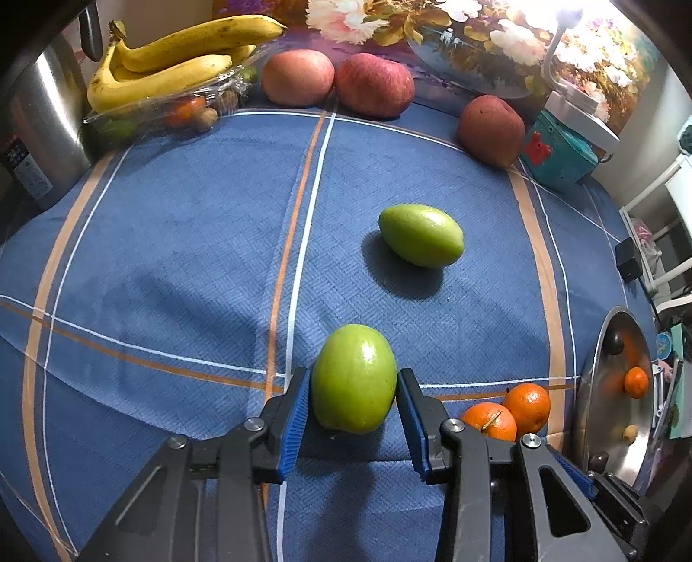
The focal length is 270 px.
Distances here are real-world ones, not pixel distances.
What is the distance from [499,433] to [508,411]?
0.053 ft

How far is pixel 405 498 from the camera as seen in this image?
0.12 meters

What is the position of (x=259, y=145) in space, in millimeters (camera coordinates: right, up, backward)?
(-73, 128, -176)

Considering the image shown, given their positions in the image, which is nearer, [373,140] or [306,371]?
[306,371]

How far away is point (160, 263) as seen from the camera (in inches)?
5.27

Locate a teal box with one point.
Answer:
(558, 151)

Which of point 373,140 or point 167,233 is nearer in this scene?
point 167,233

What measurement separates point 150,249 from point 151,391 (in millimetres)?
90

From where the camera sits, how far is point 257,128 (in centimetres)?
18.2

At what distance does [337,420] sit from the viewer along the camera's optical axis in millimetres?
103

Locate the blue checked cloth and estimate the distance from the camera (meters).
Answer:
(173, 260), 0.136 meters

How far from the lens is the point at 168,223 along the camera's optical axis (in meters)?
0.14

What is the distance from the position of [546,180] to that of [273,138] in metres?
0.31

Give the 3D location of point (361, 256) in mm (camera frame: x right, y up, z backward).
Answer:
(7, 29, -160)

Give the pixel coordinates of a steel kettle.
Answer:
[39,121]

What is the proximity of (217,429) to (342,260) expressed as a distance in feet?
0.39

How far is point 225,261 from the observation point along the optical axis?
5.61 inches

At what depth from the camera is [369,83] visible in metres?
0.18

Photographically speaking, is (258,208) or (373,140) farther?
(373,140)

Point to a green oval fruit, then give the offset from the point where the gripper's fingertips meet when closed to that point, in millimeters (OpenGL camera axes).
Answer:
[353,383], offset (1, 4, 30)

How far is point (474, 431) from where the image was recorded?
0.238 feet
